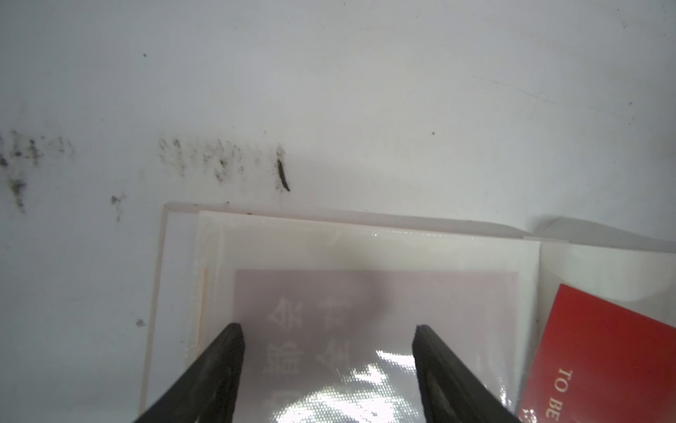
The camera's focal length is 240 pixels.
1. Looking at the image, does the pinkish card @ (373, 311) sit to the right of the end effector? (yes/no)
Yes
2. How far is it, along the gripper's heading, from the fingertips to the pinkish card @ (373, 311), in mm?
19 millimetres
